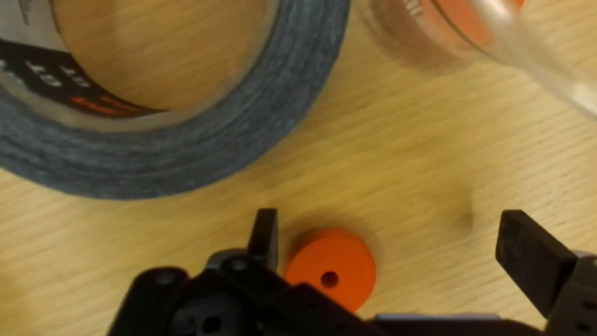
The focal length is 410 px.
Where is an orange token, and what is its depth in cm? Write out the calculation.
Pixel: (330, 264)
Edge pixels: (299, 248), (374, 283)
Size in pixels = sqrt((374 - 299)^2 + (283 - 248)^2) = 83 px
Real size: about 3.4 cm
Distance = focal length * real size / size in pixels = 410 * 3.4 / 83 = 16.8 cm
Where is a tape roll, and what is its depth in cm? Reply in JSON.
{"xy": [160, 162], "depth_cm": 11.2}
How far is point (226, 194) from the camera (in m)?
0.163
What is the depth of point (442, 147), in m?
0.166
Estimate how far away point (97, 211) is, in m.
0.160
